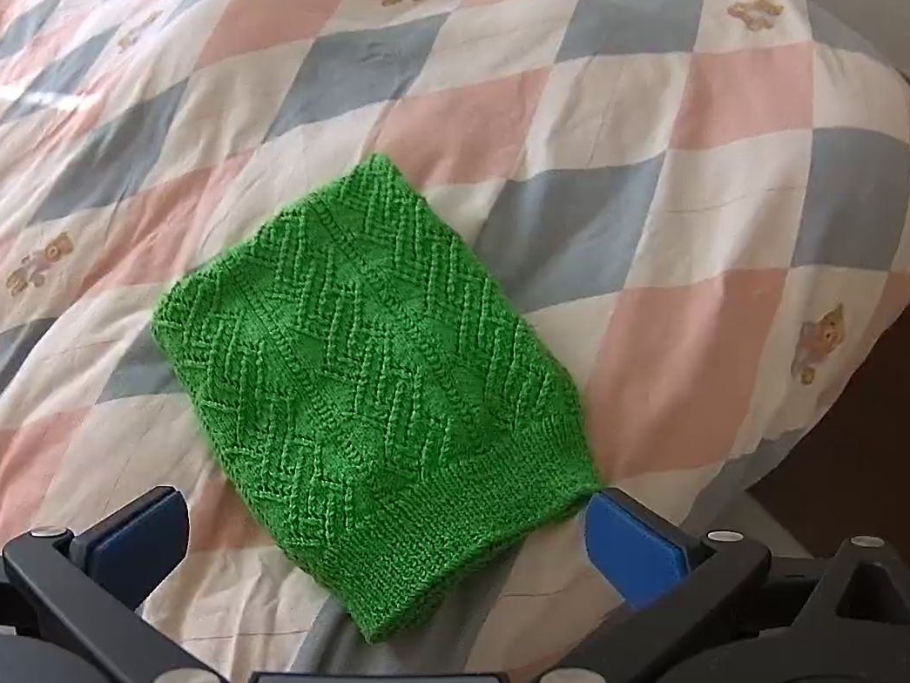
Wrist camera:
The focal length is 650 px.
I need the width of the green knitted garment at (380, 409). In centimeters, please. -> 20 centimeters
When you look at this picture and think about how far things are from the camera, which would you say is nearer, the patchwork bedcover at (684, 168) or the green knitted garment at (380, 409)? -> The green knitted garment
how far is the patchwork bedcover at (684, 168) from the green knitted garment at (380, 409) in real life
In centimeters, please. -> 30 centimeters
